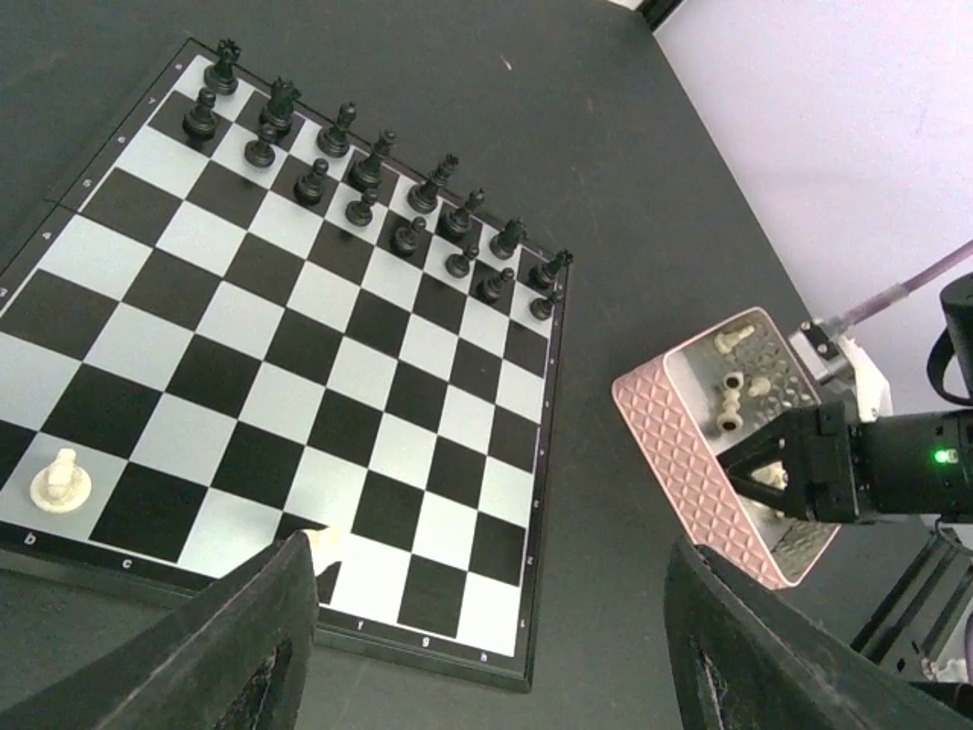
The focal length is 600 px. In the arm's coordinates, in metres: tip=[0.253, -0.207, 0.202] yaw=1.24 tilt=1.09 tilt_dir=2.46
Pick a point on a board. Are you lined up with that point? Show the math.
Board: at (254, 376)
Spot straight below the gripper: (238, 654)
Gap right in the image ≈ -0.017 m (measured parallel to the ground, though from here the point appears right of the landing spot)
Gap up in the image ≈ 0.115 m
Image right, in the arm's axes = (cos(yaw), sin(yaw)) = (cos(1.24), sin(1.24)) = (0.325, 0.946)
Image up, in the arm's axes = (-sin(yaw), cos(yaw)) = (-0.946, 0.325)
Move = gap right × image right + gap up × image up = -0.017 × (0.325, 0.946) + 0.115 × (-0.946, 0.325) = (-0.114, 0.021) m
Goal = tip + move = (0.253, -0.207) + (-0.114, 0.021) = (0.139, -0.186) m
Distance to move = √((-0.114)² + 0.021²) = 0.116 m
Lined up (within 0.02 m)? 0.116 ≥ 0.02, so no
